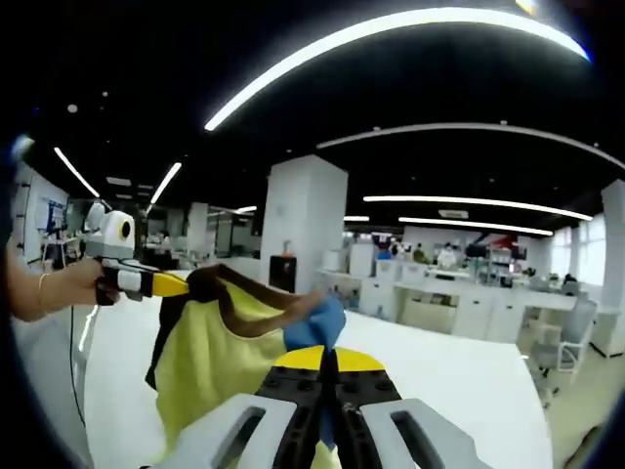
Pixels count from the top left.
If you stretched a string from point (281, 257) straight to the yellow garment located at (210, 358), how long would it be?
roughly 2.77 m

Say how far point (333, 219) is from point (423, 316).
roughly 2.41 m

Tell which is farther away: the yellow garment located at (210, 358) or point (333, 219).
point (333, 219)

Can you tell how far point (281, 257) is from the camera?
roughly 2.88 m

